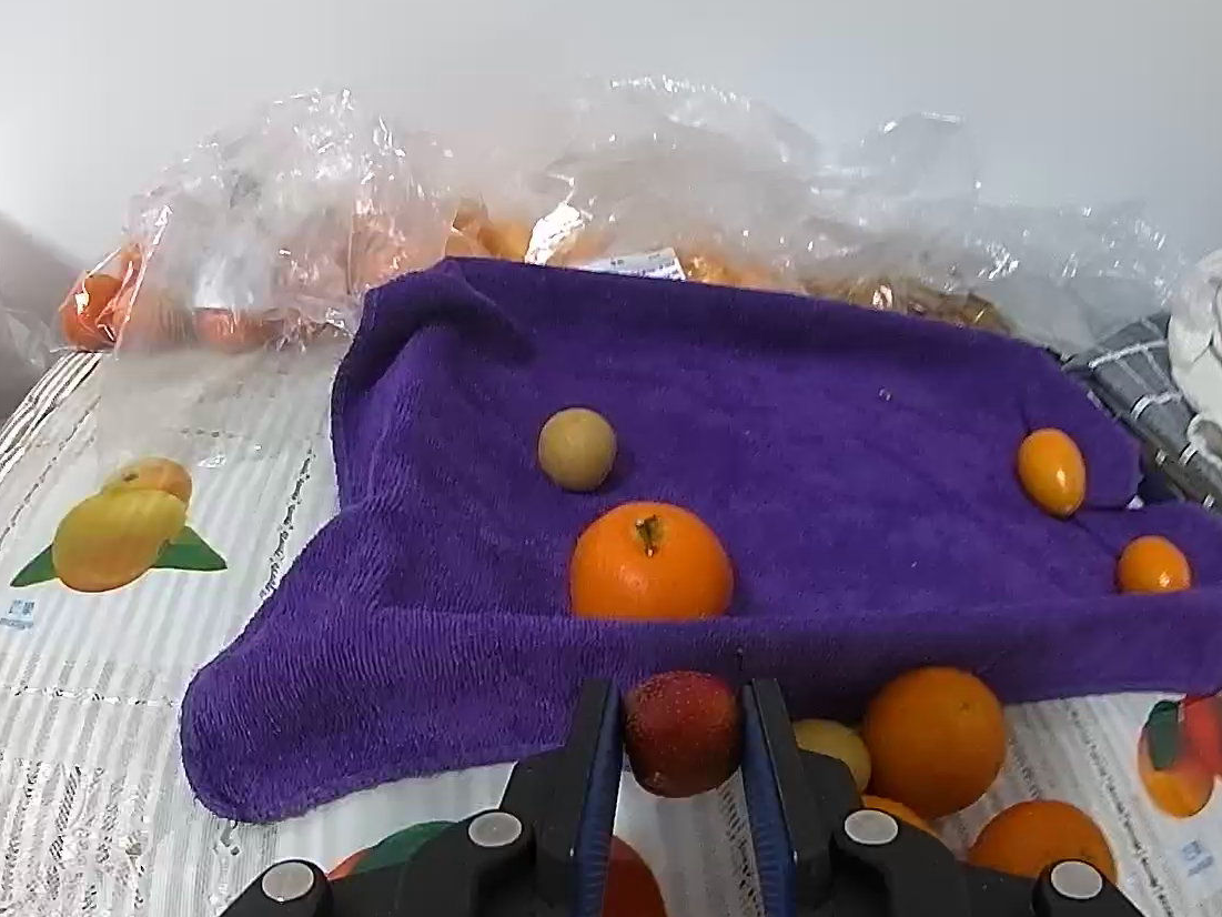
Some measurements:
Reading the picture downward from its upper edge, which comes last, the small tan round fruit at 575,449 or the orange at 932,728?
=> the orange
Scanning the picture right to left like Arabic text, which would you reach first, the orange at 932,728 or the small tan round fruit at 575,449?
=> the orange
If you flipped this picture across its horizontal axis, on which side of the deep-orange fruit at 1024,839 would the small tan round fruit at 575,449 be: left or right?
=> left
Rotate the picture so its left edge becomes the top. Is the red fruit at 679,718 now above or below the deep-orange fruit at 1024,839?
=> above
